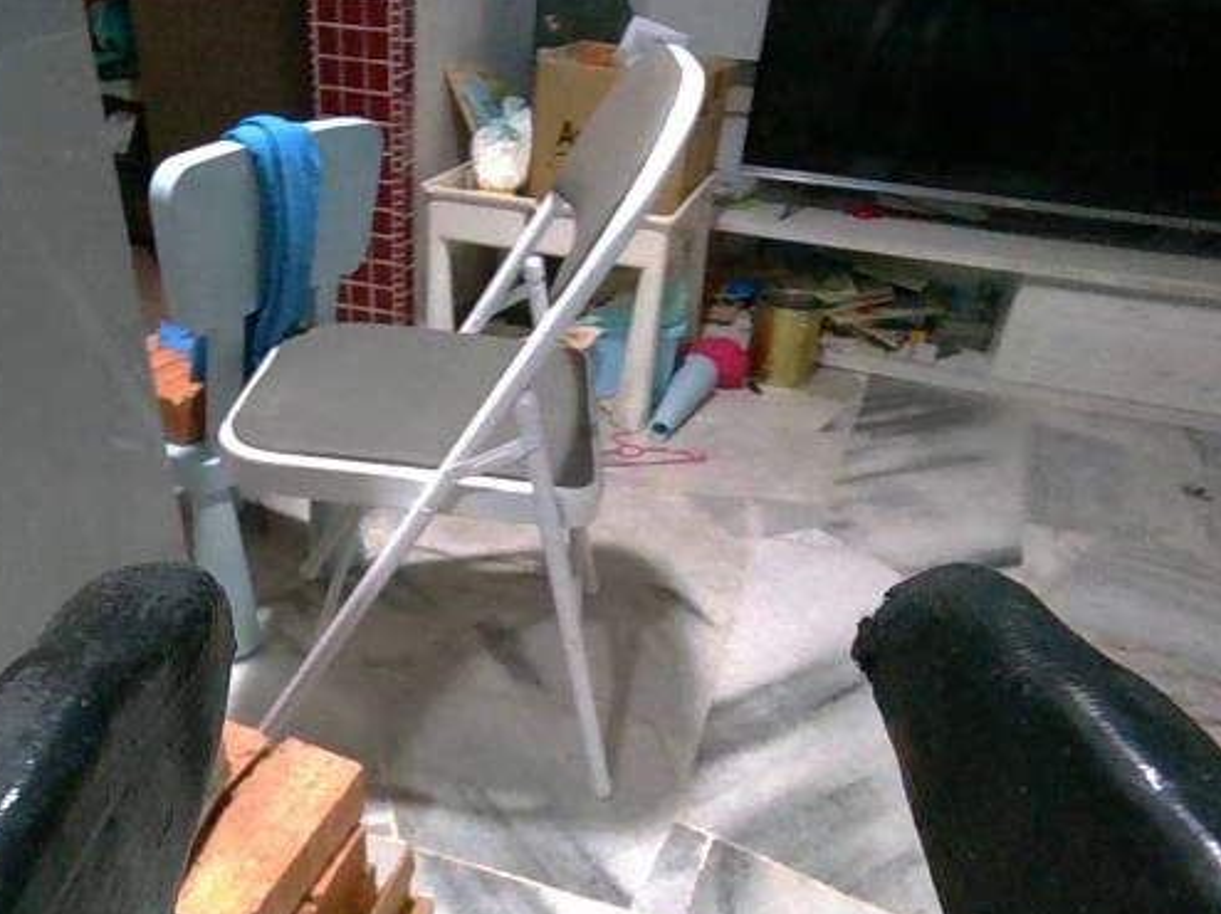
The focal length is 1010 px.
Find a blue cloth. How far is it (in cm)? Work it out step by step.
Position in the image: (283, 146)
Edges: (270, 116), (288, 335)
Size in the image = sqrt((288 - 270)**2 + (335 - 116)**2) = 220 px
Actual size ~ 24.0 cm
Depth = focal length * actual size / size in the image = 1010 * 24.0 / 220 = 110.2 cm
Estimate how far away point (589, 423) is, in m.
1.037
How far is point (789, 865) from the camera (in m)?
1.065
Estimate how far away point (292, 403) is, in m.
1.044
